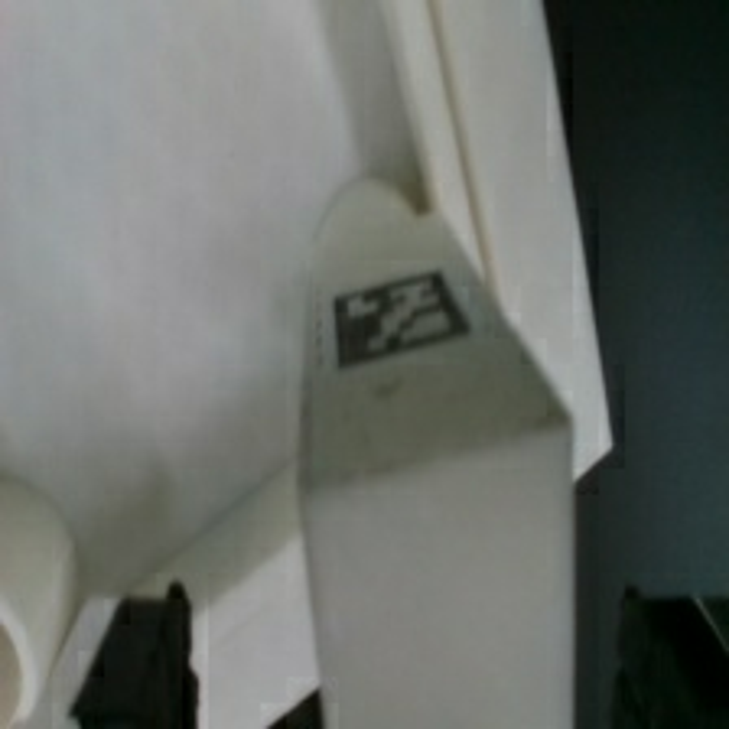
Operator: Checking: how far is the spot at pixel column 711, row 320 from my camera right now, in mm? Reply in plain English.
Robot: Depth: 163 mm.
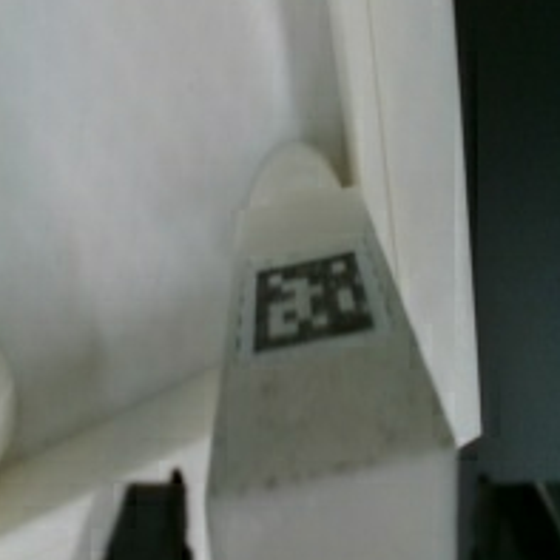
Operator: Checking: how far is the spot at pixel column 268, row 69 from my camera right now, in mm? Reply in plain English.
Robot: Depth: 135 mm.
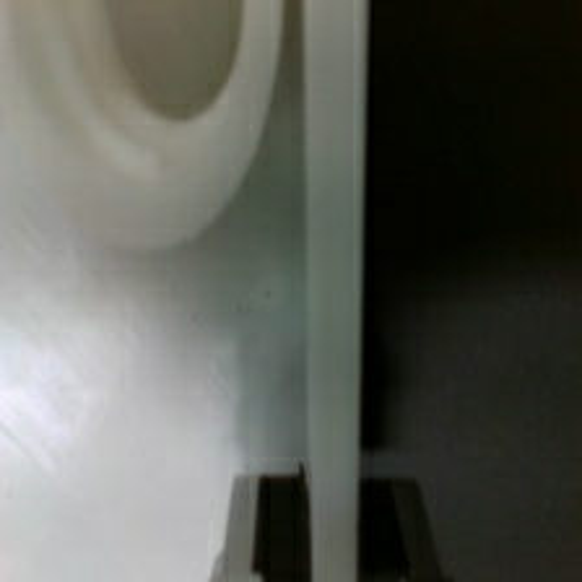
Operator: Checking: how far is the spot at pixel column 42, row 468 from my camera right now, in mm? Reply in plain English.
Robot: Depth: 86 mm.
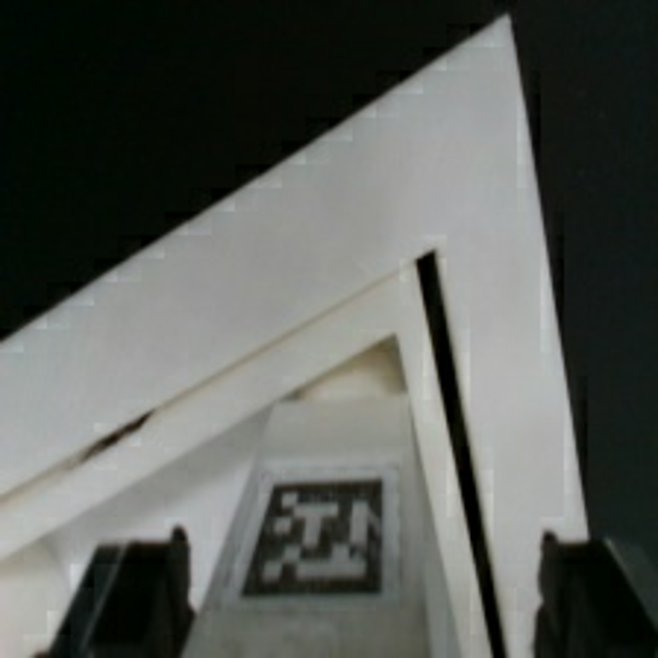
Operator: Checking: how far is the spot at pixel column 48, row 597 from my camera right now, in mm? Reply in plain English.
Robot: Depth: 140 mm.
